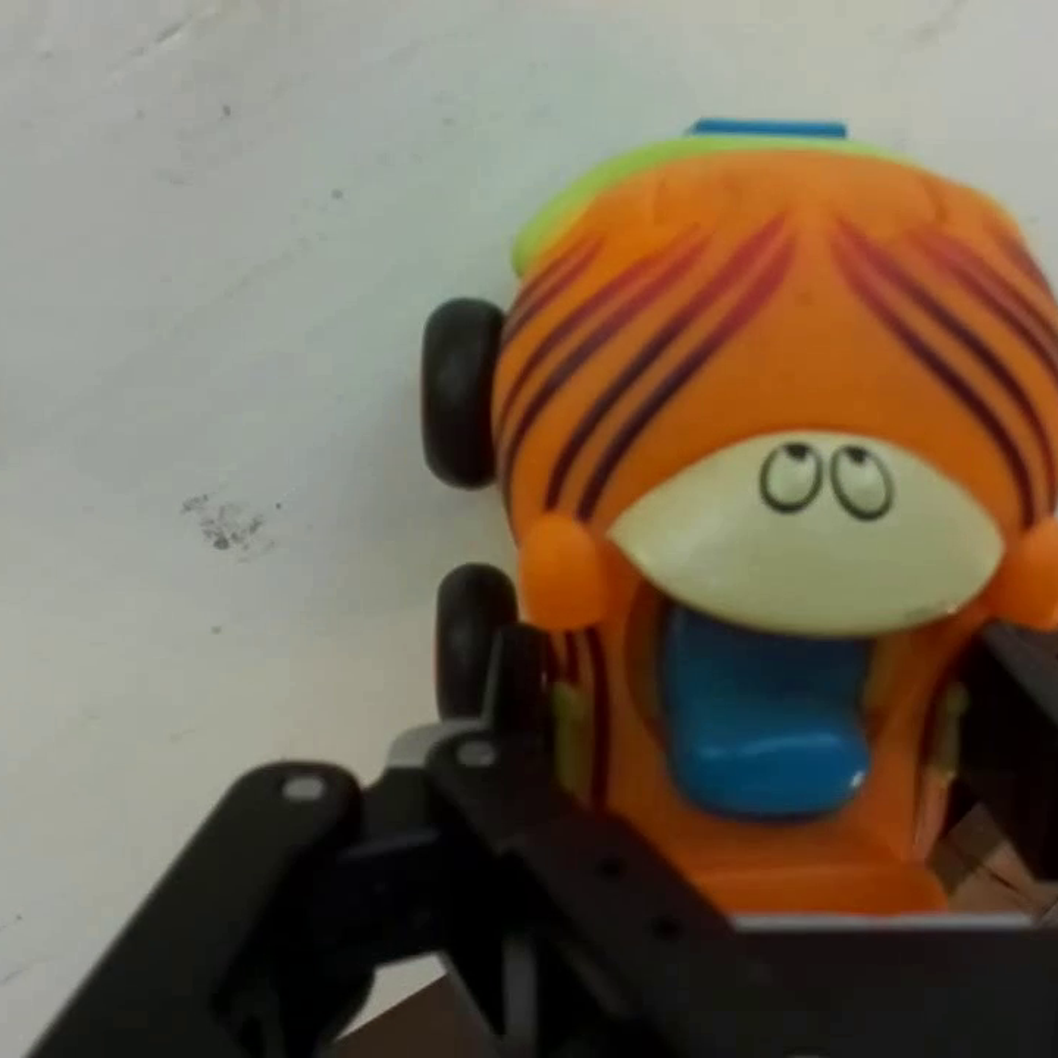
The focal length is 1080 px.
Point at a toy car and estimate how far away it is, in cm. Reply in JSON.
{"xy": [760, 398], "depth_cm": 12.6}
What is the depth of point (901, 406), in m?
0.126
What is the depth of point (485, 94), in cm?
17.6
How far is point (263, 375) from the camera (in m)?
0.185
